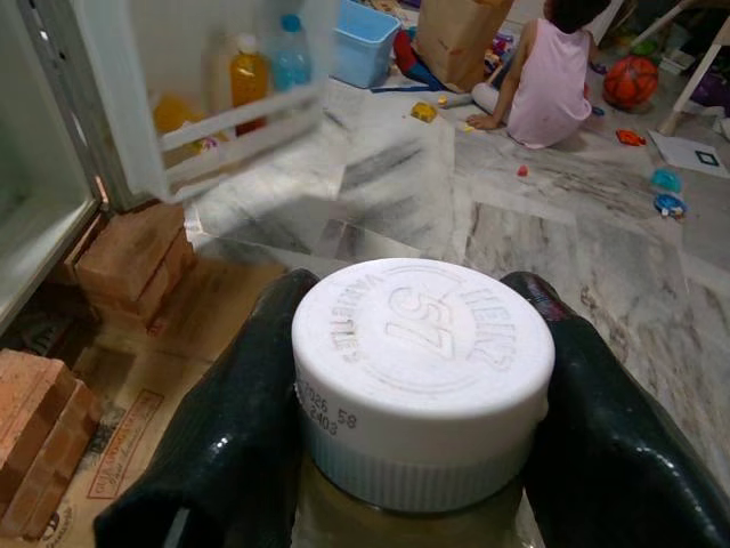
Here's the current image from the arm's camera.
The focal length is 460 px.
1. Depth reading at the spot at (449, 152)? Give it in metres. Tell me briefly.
Along the camera's viewing axis, the spot at (449, 152) is 1.38 metres out.
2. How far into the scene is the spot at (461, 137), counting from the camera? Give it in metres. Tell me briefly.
The camera sees the spot at (461, 137) at a depth of 1.44 metres.
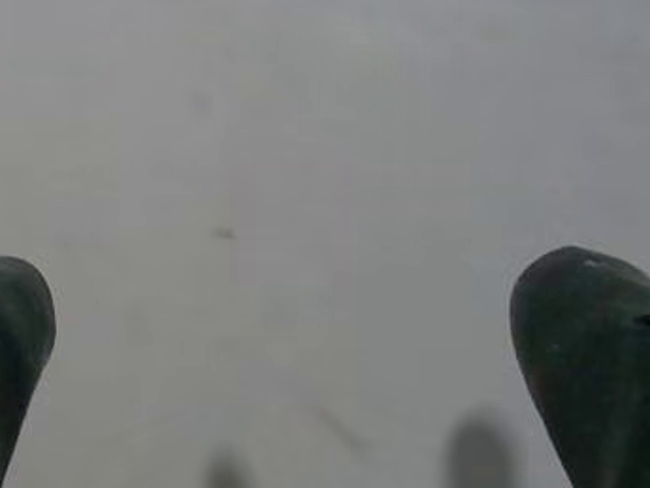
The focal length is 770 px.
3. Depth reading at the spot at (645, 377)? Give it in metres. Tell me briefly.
Along the camera's viewing axis, the spot at (645, 377) is 0.08 metres out.
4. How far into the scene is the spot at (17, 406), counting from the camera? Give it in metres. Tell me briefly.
The camera sees the spot at (17, 406) at a depth of 0.09 metres.
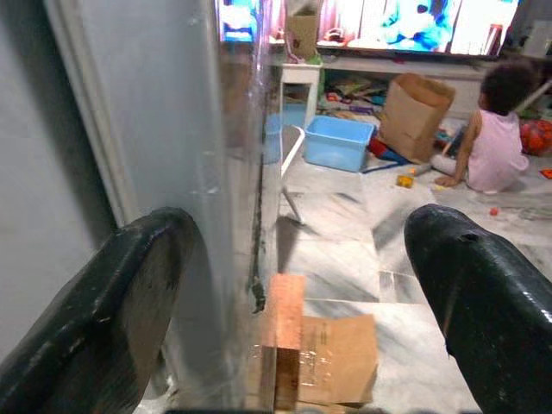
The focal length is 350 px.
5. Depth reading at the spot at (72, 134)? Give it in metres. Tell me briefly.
Along the camera's viewing axis, the spot at (72, 134) is 0.10 metres out.
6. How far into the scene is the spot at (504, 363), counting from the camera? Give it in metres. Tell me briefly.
The camera sees the spot at (504, 363) at a depth of 0.06 metres.
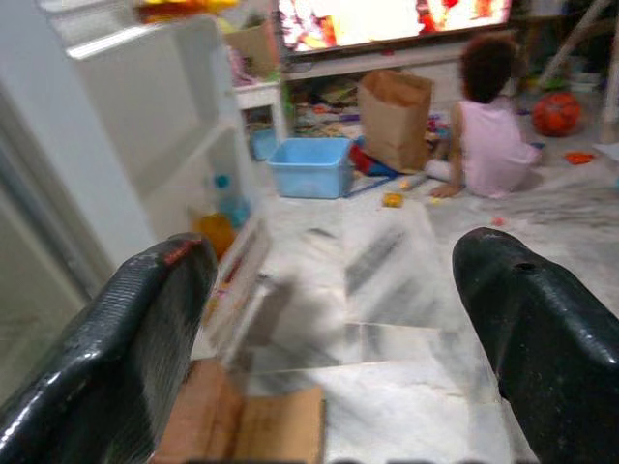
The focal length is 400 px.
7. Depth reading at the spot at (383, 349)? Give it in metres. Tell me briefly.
Along the camera's viewing axis, the spot at (383, 349) is 0.98 metres out.
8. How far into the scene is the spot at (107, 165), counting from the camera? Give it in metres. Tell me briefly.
The camera sees the spot at (107, 165) at a depth of 0.47 metres.
